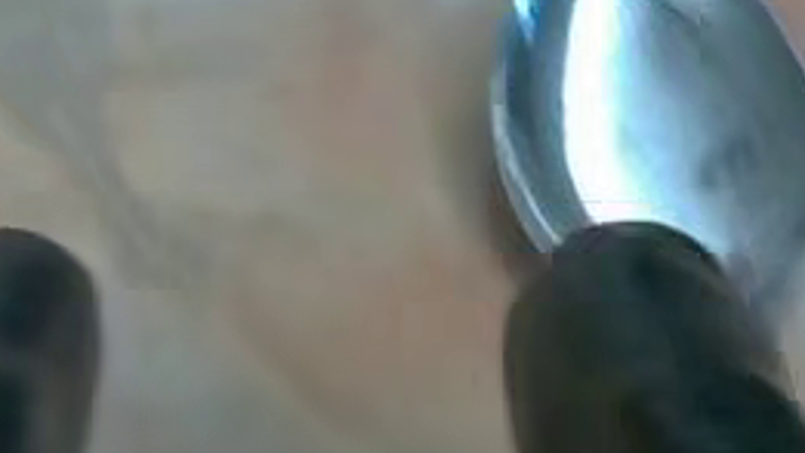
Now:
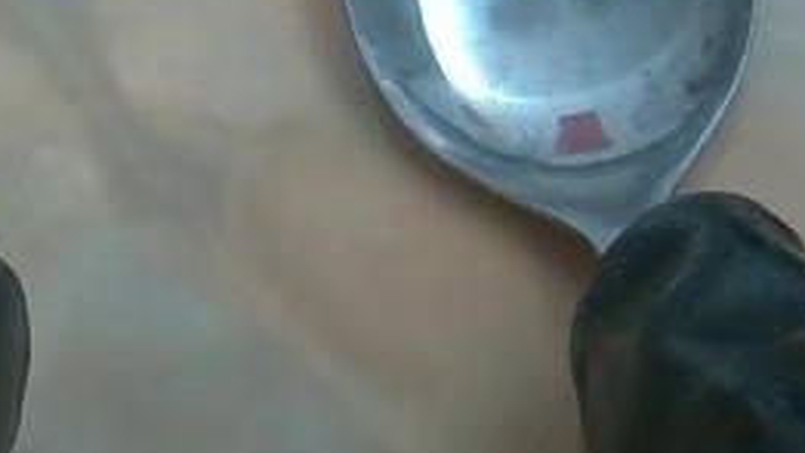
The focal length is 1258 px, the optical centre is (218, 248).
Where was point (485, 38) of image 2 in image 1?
moved
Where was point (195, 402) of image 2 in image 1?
[189, 433]
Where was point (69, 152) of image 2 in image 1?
[83, 232]
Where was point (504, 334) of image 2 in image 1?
[441, 388]
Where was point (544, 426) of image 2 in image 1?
out of view
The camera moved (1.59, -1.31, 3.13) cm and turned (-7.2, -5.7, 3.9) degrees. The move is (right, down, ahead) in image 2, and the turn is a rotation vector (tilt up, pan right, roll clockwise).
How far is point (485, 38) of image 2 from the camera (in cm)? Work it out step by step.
Same point in image 1: it moved, so can't triangulate
Depth by eye ≈ 13.8 cm
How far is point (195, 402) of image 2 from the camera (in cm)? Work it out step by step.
Same point in image 1: (189, 433)
Lens distortion: small
With the camera's turn undone = (189, 433) rotated by (7.2, 5.7, -3.9) degrees = (321, 271)
Shift in y = 271 - 402 = -131 px
Pixels from centre = 271 - 248 = 23 px
Depth = (focal length × move down - pixels from centre × move ahead) / shift = (1258 × (-1.31) - 23 × 3.13) / (-131) = (-1647.98 - 71.99) / (-131) = -1719.97 / (-131) = 13.1 cm
